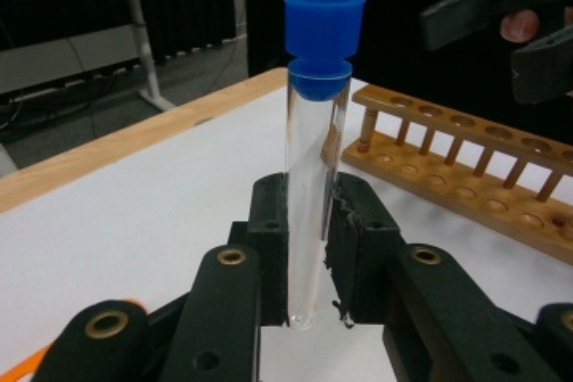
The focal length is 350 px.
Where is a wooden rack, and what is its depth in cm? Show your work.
Location: (549, 225)
Edge pixels: (455, 211), (492, 123)
Size in pixels = √((492 - 455)² + (211 - 123)²) = 95 px
True size ≈ 8.9 cm
Depth = focal length · true size / size in pixels = 350 · 8.9 / 95 = 32.8 cm
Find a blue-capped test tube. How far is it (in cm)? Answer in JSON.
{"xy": [323, 21], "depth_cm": 5.8}
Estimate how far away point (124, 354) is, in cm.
5.2
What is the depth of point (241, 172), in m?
0.389
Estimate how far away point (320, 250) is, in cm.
9.4
